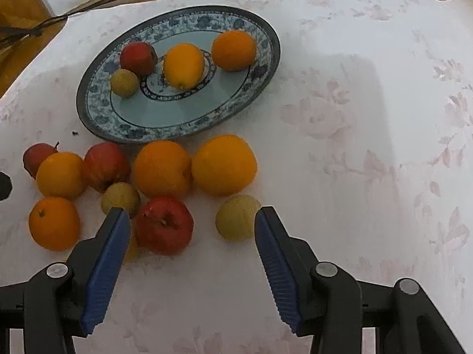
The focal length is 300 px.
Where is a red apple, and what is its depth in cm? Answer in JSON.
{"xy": [166, 226], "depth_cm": 13.9}
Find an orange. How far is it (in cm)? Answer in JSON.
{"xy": [61, 174], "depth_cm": 17.8}
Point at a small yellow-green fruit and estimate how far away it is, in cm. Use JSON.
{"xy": [237, 217], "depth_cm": 14.1}
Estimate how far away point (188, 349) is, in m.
0.119
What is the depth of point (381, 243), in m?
0.125
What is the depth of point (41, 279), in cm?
6.8
